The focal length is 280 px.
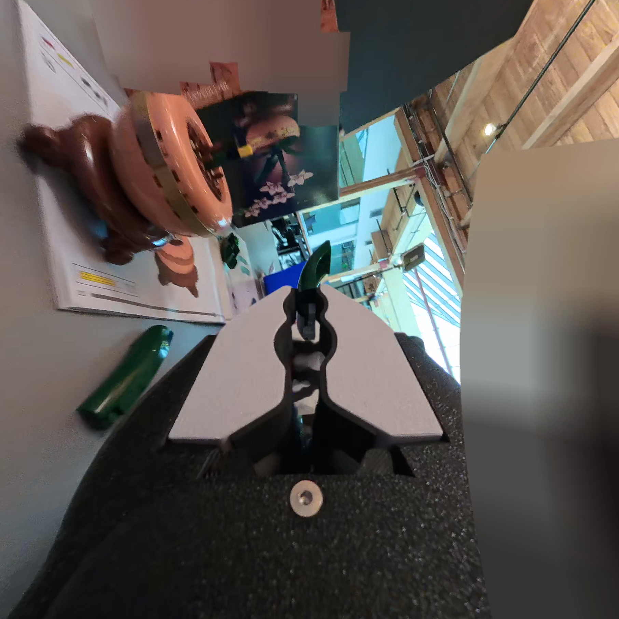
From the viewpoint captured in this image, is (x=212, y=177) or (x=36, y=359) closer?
(x=36, y=359)

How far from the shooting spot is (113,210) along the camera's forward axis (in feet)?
0.481

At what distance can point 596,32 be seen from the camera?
2.214 m

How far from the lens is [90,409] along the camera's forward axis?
0.125 meters

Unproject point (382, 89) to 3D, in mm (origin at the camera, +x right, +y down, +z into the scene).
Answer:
(123, -366, 455)

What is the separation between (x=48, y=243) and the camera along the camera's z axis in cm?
13.0

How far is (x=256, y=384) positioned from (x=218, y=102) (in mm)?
294

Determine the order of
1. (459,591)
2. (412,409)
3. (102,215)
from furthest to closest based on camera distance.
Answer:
(102,215) > (412,409) > (459,591)

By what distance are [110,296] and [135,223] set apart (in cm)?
4.5

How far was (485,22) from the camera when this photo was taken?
1.459 ft

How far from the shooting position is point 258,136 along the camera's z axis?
30.9 centimetres

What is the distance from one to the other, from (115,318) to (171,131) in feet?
0.352

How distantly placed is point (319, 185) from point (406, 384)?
408 mm

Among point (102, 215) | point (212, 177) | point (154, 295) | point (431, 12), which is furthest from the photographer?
point (431, 12)

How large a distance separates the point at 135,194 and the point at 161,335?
87 mm

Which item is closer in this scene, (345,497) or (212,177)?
(345,497)

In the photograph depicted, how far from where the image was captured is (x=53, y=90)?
6.17 inches

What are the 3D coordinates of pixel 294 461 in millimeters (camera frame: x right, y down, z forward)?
(-15, 162, 295)

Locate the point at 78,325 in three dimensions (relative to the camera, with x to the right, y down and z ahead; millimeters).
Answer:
(-115, 8, 137)

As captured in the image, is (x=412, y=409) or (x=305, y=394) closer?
(x=412, y=409)

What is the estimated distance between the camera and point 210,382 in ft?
0.254

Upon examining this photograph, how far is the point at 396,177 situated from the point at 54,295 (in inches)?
214.45

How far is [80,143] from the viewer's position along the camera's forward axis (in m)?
0.136
